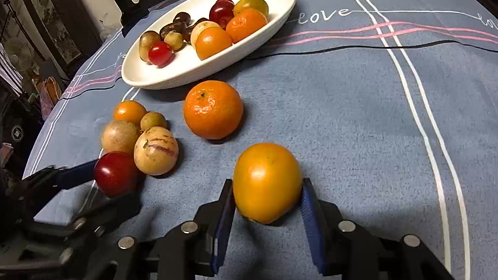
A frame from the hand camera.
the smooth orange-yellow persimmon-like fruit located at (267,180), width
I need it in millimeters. 34 mm
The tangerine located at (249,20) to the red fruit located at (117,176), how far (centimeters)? 18 cm
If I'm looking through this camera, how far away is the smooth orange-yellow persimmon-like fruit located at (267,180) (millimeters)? 98 mm
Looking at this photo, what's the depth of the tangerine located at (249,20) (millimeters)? 198 mm
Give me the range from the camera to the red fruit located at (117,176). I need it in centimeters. 14 cm
